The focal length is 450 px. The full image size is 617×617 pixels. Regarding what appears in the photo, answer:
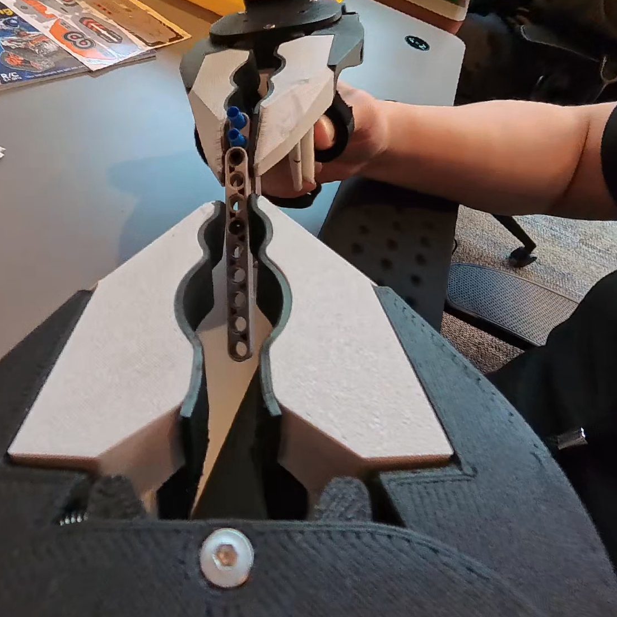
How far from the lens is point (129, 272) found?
95 millimetres

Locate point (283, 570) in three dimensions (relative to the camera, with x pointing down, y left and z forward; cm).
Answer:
(2.8, 0.4, 5.4)

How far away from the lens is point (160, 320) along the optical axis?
0.279ft

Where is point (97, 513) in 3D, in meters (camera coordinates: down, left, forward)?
(0.026, 0.028, 0.058)

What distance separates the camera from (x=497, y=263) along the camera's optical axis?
1.519 meters

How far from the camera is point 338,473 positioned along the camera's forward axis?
7.0 cm

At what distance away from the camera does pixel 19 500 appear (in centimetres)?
5.8

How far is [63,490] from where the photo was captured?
0.197 ft

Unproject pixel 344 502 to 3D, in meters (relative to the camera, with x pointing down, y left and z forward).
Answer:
(0.024, -0.003, 0.064)

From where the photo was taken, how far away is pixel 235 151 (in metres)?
0.147

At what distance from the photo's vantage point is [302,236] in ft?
0.366

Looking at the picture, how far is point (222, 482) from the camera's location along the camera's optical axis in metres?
0.225
